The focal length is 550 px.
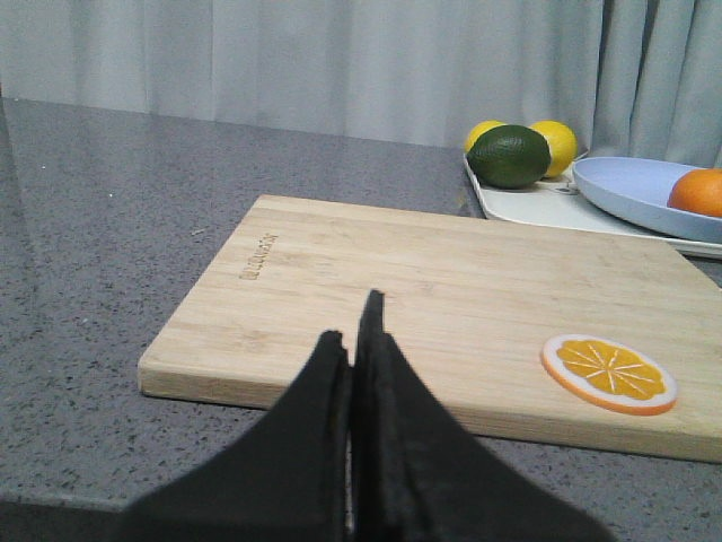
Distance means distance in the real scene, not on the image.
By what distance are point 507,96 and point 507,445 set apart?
23.96 inches

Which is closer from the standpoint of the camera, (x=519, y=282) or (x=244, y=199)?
(x=519, y=282)

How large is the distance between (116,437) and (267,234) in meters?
0.18

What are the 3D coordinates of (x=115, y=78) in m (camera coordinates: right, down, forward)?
(-0.334, -0.227, 0.755)

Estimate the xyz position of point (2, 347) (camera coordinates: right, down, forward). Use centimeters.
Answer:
(-16.7, 4.7, 25.9)

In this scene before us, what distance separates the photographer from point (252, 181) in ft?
1.77

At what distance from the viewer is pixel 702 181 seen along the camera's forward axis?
47.4 cm

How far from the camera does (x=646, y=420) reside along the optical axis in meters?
0.23

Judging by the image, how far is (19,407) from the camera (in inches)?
8.81

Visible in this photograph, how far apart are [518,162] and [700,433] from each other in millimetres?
369

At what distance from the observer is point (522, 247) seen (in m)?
0.40

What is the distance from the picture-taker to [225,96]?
75.9 cm

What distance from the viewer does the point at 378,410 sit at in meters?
0.09

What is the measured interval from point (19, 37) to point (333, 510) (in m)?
0.86

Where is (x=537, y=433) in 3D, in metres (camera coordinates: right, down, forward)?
(0.074, 0.078, 0.234)

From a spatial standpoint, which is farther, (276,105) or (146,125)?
(276,105)

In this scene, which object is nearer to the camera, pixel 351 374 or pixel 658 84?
pixel 351 374

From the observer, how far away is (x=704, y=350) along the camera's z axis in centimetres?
29.2

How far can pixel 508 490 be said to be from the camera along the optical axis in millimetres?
65

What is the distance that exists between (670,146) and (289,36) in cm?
54.5

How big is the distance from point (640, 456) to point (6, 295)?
0.32 meters

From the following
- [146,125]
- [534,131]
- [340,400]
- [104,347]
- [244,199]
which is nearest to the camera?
[340,400]

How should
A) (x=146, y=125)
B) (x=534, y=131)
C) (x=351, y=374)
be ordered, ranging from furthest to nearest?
(x=146, y=125)
(x=534, y=131)
(x=351, y=374)
